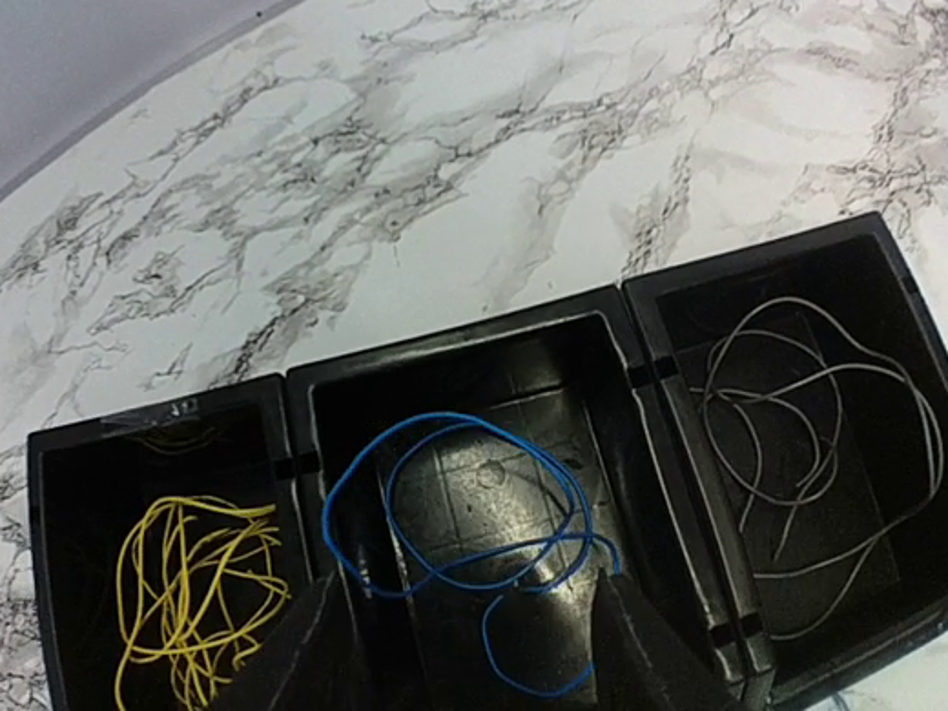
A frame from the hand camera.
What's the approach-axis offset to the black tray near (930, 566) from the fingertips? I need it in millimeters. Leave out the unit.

64

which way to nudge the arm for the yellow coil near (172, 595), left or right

left

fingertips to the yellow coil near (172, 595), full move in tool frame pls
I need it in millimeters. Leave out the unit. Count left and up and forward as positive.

(123, -118, 79)

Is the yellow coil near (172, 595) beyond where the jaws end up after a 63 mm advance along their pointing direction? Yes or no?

yes

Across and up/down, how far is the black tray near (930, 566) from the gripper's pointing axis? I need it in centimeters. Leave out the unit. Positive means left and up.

(-19.8, -10.1)

